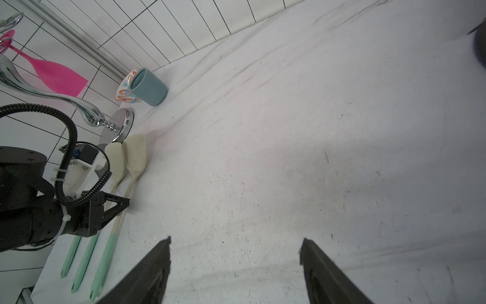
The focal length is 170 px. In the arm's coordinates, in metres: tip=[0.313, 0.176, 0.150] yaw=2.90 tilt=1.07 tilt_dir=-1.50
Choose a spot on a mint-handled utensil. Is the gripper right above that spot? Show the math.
Mint-handled utensil: pixel (134, 144)
Going straight down, the gripper lands at: (293, 254)
Error right in the picture ≈ -0.331 m
Error up in the picture ≈ 0.216 m
Picture right, in the arm's axes = (cos(yaw), sin(yaw)) = (cos(2.90), sin(2.90)) = (-0.971, 0.239)
Picture up, in the arm's axes = (-sin(yaw), cos(yaw)) = (-0.239, -0.971)
Move = error right × picture right + error up × picture up = -0.331 × (-0.971, 0.239) + 0.216 × (-0.239, -0.971) = (0.270, -0.289) m
New position = tip + move = (0.313, 0.176) + (0.270, -0.289) = (0.583, -0.113) m
Distance to move = √(0.270² + (-0.289)²) = 0.396 m
Lined up (within 0.02 m)? 0.396 ≥ 0.02, so no
